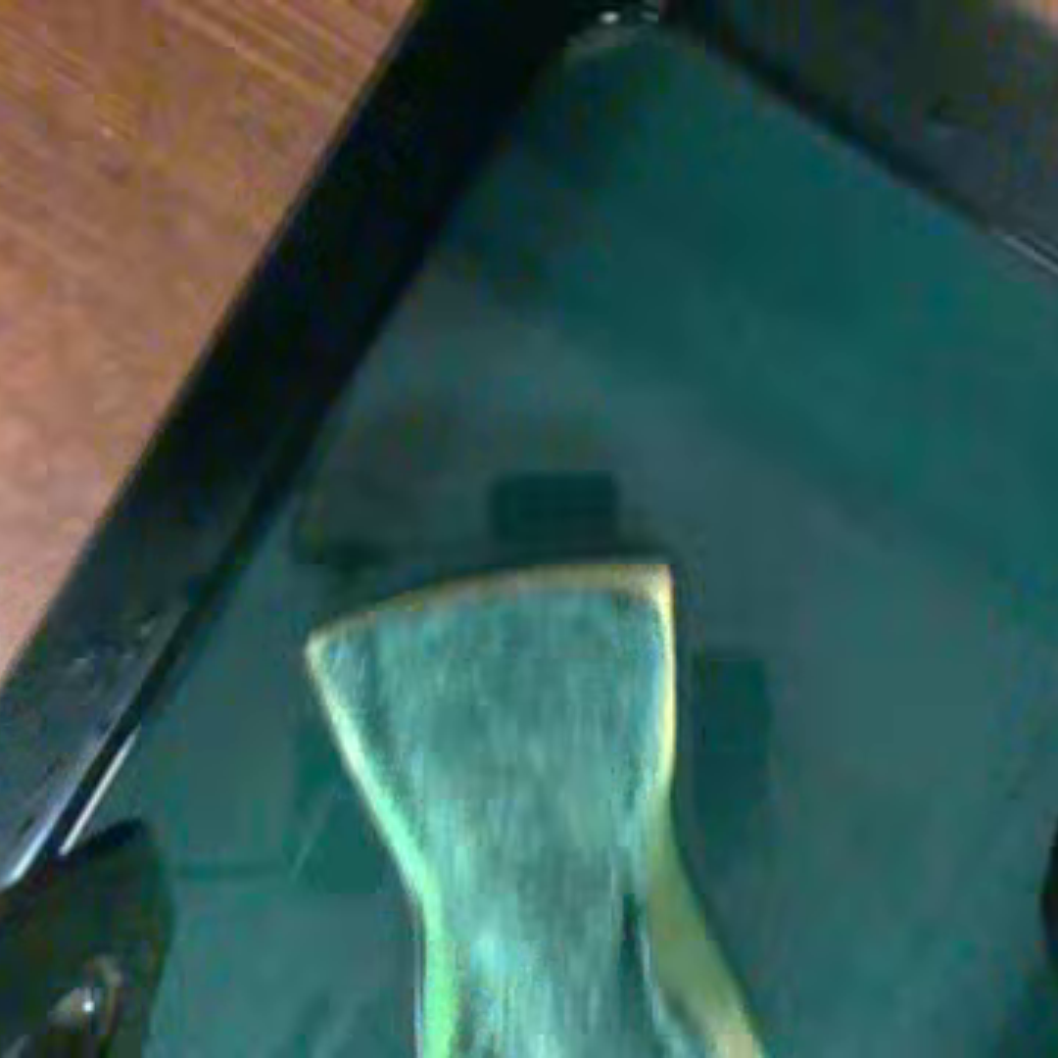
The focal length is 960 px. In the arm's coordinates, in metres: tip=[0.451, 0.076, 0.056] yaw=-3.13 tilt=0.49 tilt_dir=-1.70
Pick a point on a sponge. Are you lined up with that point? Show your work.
Sponge: at (509, 768)
Going straight down, the gripper lands at: (587, 783)
Error right in the image ≈ -0.011 m
Error up in the image ≈ 0.002 m
Image right, in the arm's axes = (cos(yaw), sin(yaw)) = (cos(-3.13), sin(-3.13)) = (-1.000, -0.012)
Image up, in the arm's axes = (-sin(yaw), cos(yaw)) = (0.012, -1.000)
Move = error right × image right + error up × image up = -0.011 × (-1.000, -0.012) + 0.002 × (0.012, -1.000) = (0.011, -0.002) m
Target = tip + move = (0.451, 0.076) + (0.011, -0.002) = (0.462, 0.074) m
Length of the move = √(0.011² + (-0.002)²) = 0.011 m
Lined up (within 0.02 m)? 0.011 < 0.02, so yes
